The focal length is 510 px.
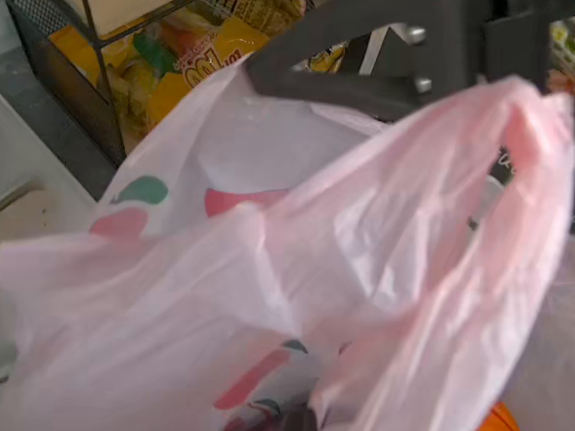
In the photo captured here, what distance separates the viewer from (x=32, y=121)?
49.7cm

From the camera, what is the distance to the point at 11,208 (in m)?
0.42

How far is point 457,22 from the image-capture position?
144 millimetres

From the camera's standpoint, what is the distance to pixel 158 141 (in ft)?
0.60

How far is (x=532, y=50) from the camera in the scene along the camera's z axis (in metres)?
0.15

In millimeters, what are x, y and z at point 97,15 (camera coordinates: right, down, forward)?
(-128, -128, 345)

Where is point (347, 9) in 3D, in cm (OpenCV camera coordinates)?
(1.9, -6.1, 15.4)

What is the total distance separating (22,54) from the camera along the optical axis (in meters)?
0.53

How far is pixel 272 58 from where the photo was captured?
0.18m

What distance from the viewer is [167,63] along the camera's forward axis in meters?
0.43

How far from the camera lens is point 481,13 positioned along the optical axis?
0.14 meters
